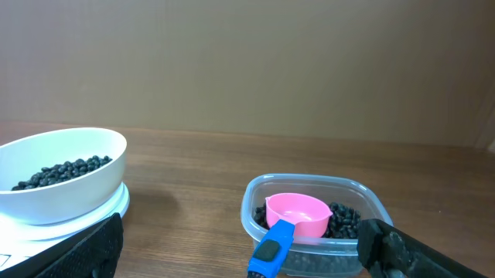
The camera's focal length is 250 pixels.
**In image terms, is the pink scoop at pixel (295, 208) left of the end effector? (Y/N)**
N.

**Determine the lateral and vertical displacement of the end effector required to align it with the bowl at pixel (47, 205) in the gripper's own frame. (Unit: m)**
Left by 0.210m, down by 0.102m.

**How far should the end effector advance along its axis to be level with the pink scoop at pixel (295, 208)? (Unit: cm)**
Approx. 18.4cm.

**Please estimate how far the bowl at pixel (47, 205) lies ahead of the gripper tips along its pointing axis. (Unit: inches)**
Approx. 5.4in.

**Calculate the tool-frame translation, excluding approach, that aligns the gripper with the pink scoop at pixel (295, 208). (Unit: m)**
Right by 0.063m, down by 0.143m.

